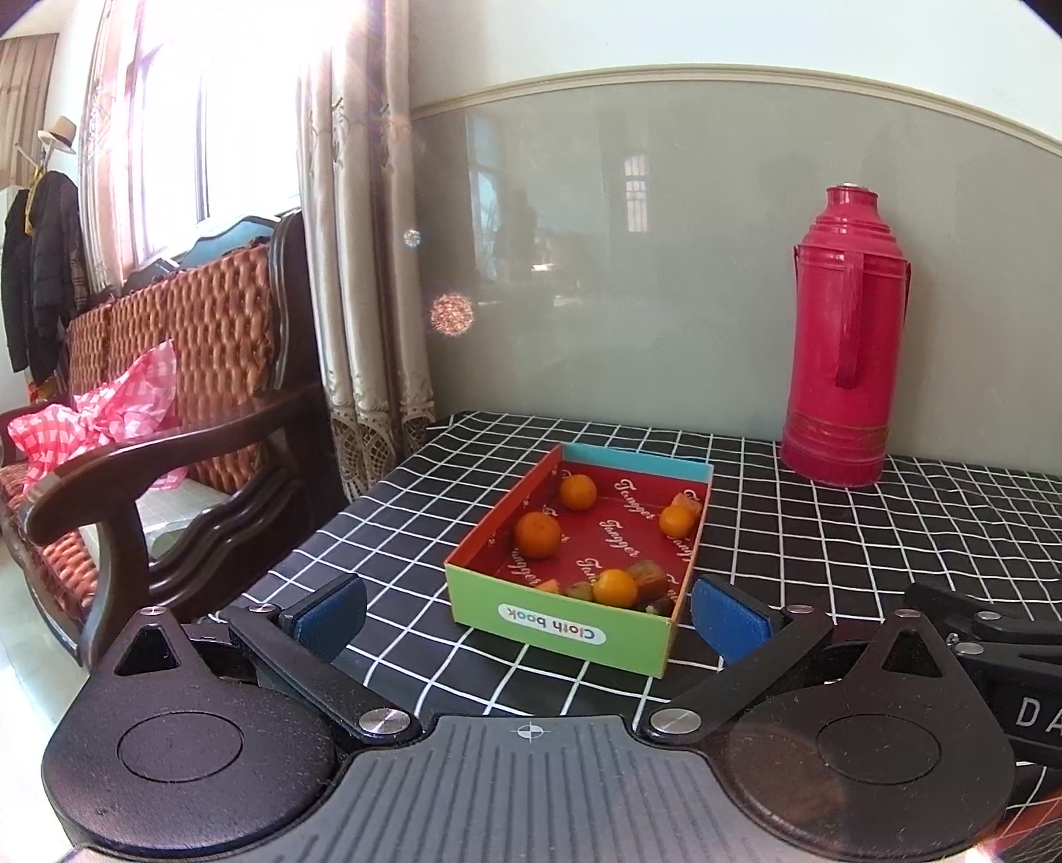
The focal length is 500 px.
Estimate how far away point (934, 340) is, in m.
0.517
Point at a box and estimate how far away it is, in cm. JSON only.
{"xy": [492, 582], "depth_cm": 32.7}
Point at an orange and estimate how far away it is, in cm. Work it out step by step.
Pixel: (536, 534)
Endpoints: (513, 535), (561, 535)
Size in pixels = 561 - 513 = 48 px
True size ≈ 4.2 cm
Depth = focal length * true size / size in pixels = 500 * 4.2 / 48 = 43.8 cm
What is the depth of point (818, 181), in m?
0.514
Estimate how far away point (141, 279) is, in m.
1.047
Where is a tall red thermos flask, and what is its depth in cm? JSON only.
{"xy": [853, 271], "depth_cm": 40.3}
